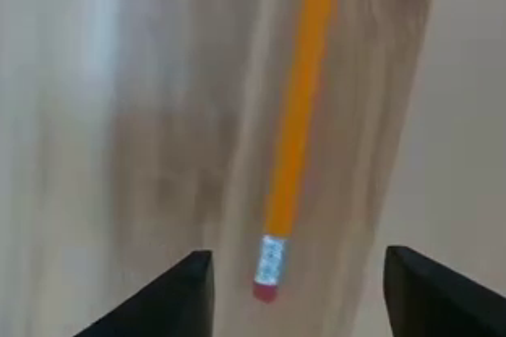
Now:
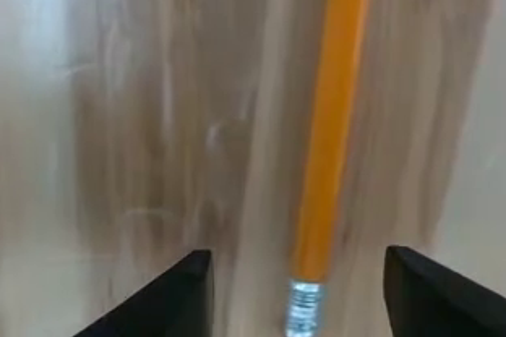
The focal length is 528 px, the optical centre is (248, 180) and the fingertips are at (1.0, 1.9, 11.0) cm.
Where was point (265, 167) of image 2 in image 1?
[247, 148]
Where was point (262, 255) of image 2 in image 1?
[241, 217]
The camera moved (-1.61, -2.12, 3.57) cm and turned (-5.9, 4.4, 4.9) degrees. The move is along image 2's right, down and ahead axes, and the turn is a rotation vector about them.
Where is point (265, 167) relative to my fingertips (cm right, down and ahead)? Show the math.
Same point in image 1: (247, 148)
Lens distortion: small
Without the rotation = (247, 148) rotated by (5.9, -4.4, -4.9) degrees = (201, 95)
Shift in y = 95 - 167 = -72 px
Pixels from centre = 95 - 180 = -85 px
Depth = (focal length · move down - pixels from centre · move ahead) / shift = (528 · (-2.12) - (-85) · 3.57) / (-72) = (-1119.36 - (-303.45)) / (-72) = -815.91 / (-72) = 11.3 cm
Right of the camera = (x - centre x) · depth / focal length = (265 - 248) · 11.3 / 528 = 0.4 cm
Down from the camera = (y - centre y) · depth / focal length = (167 - 180) · 11.3 / 528 = -0.3 cm
From the fingertips = (right, down, depth) - fingertips = (0.4, -0.3, 11.3) - (1.0, 1.9, 11.0) = (-0.6, -2.2, 0.3) cm
Would closing now pinch that exact spot? no
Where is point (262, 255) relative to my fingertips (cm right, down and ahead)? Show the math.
Same point in image 1: (241, 217)
Lens distortion: small
Without the rotation = (241, 217) rotated by (5.9, -4.4, -4.9) degrees = (201, 165)
Shift in y = 165 - 255 = -90 px
Pixels from centre = 165 - 180 = -15 px
Depth = (focal length · move down - pixels from centre · move ahead) / shift = (528 · (-2.12) - (-15) · 3.57) / (-90) = (-1119.36 - (-53.55)) / (-90) = -1065.81 / (-90) = 11.8 cm
Right of the camera = (x - centre x) · depth / focal length = (262 - 248) · 11.8 / 528 = 0.3 cm
Down from the camera = (y - centre y) · depth / focal length = (255 - 180) · 11.8 / 528 = 1.7 cm
From the fingertips = (right, down, depth) - fingertips = (0.3, 1.7, 11.8) - (1.0, 1.9, 11.0) = (-0.7, -0.2, 0.8) cm
Would closing now pinch that exact spot? maybe
